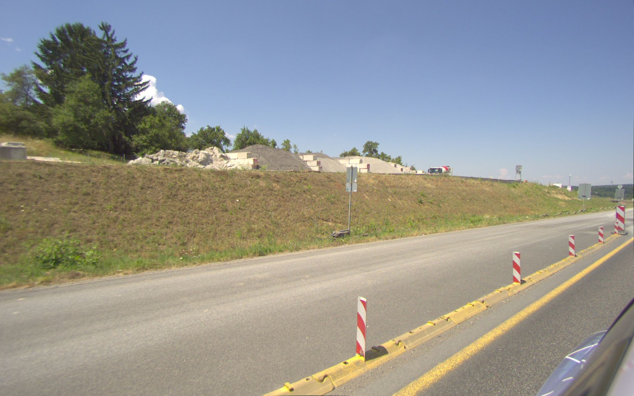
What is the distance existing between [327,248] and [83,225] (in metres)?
7.05

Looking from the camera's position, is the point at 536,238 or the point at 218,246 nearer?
the point at 218,246

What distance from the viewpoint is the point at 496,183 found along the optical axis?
37110 millimetres

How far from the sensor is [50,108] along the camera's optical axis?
44484 millimetres

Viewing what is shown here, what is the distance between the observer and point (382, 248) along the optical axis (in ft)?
30.7

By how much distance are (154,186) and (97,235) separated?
3294 mm

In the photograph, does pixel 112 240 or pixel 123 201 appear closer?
pixel 112 240

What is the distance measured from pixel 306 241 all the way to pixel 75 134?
159ft

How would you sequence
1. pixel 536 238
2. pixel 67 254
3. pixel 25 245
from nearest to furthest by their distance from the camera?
pixel 67 254, pixel 25 245, pixel 536 238

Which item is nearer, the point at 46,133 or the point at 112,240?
the point at 112,240

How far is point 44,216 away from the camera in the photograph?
29.9ft

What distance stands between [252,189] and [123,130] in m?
50.5

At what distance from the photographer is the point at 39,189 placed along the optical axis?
9.92 meters

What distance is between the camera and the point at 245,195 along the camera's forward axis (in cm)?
1403

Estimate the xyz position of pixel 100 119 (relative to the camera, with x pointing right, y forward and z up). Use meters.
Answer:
(-29.89, 46.07, 10.08)

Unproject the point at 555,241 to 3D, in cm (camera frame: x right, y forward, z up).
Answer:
(818, 1104, -152)

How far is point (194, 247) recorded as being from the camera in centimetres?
838

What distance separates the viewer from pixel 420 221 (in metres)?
18.8

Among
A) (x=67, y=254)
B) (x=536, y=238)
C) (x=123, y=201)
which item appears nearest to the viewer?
(x=67, y=254)

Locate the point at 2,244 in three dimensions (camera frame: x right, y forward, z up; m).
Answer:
(-7.51, 7.92, -1.17)

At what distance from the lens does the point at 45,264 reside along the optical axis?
7.53 meters

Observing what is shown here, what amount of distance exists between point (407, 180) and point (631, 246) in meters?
15.6

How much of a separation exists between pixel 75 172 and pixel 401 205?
16.3 metres
